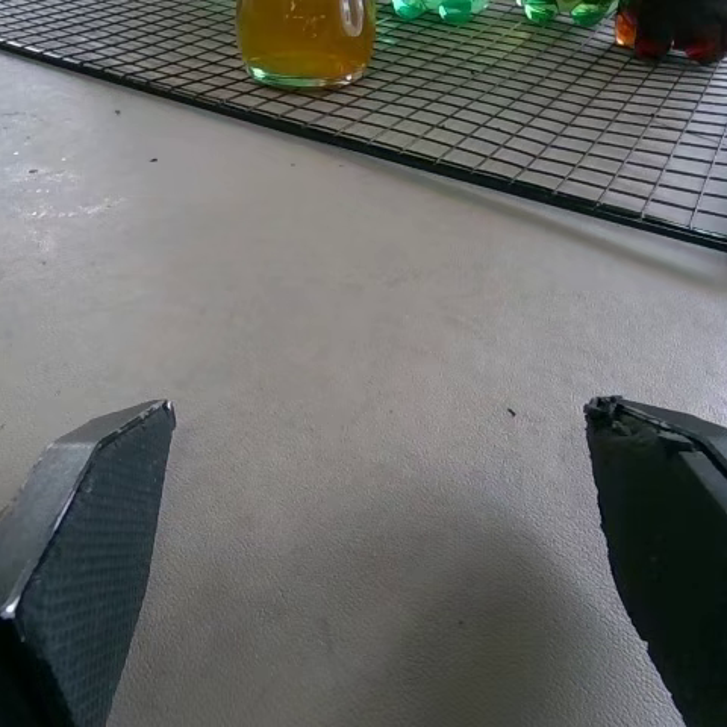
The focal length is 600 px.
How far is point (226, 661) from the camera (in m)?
0.09
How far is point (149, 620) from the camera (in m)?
0.09
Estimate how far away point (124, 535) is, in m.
0.08
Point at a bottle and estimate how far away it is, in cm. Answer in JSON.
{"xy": [299, 44], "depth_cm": 24.3}
